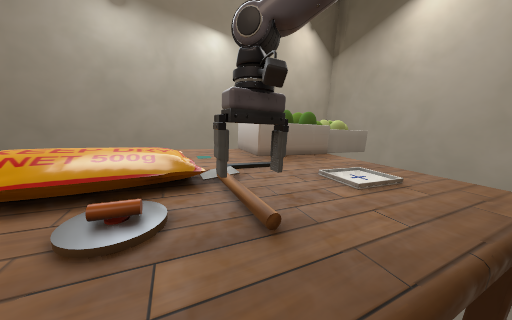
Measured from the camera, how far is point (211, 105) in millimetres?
2092

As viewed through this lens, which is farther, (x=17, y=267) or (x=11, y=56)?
(x=11, y=56)

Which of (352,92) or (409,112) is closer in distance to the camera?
(409,112)

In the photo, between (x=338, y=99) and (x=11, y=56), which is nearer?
(x=11, y=56)

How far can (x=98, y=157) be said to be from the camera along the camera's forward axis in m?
0.370

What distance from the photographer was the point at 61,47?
4.942 ft

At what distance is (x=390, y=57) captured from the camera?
1.991 m

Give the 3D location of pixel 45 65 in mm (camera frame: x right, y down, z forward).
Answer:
(-1744, -783, 1488)

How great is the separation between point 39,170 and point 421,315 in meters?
0.538

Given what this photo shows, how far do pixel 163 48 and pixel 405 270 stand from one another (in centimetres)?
229.9

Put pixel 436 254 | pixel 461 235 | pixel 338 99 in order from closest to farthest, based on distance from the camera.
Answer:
pixel 436 254 < pixel 461 235 < pixel 338 99

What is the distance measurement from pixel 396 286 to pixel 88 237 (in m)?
0.324

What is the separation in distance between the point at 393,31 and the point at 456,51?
669mm

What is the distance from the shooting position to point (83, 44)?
155.7 centimetres

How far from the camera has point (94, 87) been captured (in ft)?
5.379

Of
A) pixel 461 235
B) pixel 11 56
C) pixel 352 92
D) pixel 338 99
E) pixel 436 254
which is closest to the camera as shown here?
pixel 436 254

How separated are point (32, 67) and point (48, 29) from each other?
335 mm

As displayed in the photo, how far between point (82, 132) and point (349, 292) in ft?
7.525

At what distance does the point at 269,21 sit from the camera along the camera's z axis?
0.782 ft

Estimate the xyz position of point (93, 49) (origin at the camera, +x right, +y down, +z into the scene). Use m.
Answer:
(-1.438, -0.978, 1.589)

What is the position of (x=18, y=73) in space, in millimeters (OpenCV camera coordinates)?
(-1898, -691, 1435)

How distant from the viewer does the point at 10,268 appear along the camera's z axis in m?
0.171

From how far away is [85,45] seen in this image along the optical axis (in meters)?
1.563
